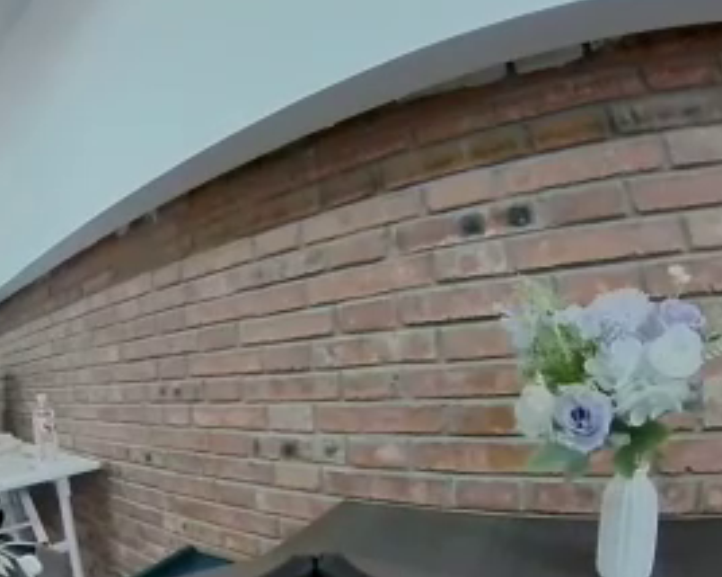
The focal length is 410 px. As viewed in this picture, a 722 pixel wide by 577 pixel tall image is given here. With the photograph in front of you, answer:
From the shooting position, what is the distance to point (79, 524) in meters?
1.125

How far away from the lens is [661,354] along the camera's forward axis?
27.2 centimetres

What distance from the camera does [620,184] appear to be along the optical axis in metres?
0.513

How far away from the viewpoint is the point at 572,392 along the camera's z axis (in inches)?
10.25

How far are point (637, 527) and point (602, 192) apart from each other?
1.365 ft

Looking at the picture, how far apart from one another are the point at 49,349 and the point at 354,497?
52.47 inches

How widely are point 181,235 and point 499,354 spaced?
0.747 meters

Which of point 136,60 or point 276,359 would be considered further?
point 136,60

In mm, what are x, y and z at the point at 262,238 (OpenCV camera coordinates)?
(-193, -102, 794)

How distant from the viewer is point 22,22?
5.018 feet

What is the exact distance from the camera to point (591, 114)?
21.15 inches

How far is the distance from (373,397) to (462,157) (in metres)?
0.404

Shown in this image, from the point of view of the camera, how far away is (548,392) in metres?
0.291

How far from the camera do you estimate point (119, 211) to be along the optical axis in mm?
897

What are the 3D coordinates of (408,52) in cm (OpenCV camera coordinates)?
(6.7, -32.2, 53.2)

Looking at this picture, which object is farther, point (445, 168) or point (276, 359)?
point (276, 359)

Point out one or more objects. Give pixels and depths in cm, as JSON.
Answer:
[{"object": "vase", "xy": [629, 521], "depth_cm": 32.2}]
